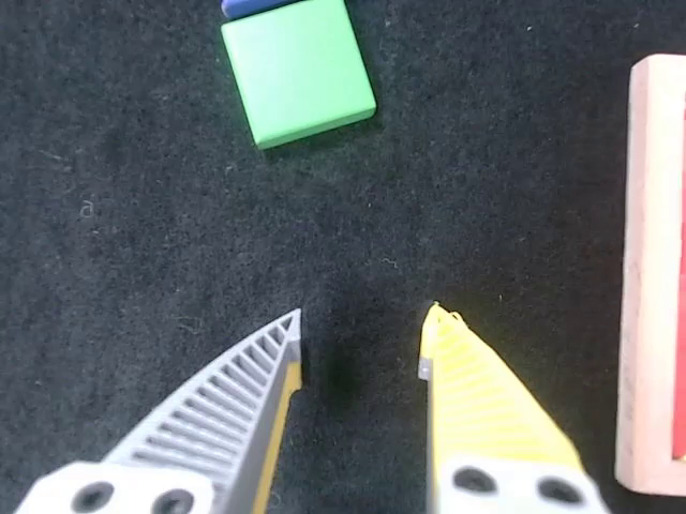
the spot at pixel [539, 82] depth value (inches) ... 6.2
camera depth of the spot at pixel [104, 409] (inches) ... 6.1
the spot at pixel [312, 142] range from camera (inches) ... 6.2
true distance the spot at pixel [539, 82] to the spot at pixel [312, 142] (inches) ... 3.0
